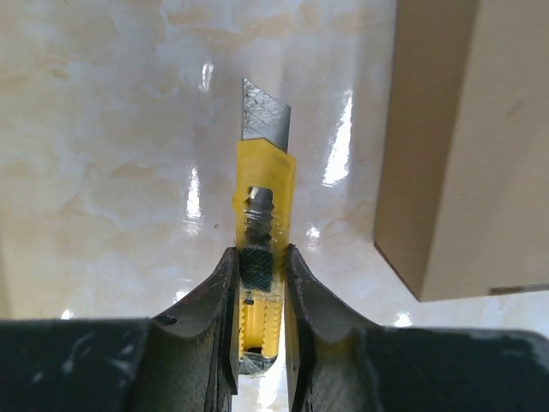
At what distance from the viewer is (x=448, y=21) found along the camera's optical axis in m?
0.11

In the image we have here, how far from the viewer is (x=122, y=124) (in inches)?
5.67

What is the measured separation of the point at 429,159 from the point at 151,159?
11.6 centimetres

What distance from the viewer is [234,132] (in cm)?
15.1

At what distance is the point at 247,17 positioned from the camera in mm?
133

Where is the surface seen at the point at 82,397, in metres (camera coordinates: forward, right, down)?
(0.029, -0.017, 0.017)

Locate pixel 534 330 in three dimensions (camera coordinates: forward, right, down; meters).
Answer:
(0.225, 0.176, 0.082)

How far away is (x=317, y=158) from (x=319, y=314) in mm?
95

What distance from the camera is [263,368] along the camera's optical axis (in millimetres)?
169

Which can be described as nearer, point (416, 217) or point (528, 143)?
point (528, 143)

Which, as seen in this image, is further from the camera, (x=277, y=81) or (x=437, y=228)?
(x=277, y=81)

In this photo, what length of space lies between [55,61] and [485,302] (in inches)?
10.29

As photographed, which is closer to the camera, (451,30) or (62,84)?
(451,30)

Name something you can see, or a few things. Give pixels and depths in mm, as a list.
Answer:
- utility knife (262, 223): 129 mm

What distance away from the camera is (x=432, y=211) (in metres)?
0.12

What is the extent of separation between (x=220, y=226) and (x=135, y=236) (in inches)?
1.68

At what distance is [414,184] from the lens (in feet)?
0.43

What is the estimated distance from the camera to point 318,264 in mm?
185
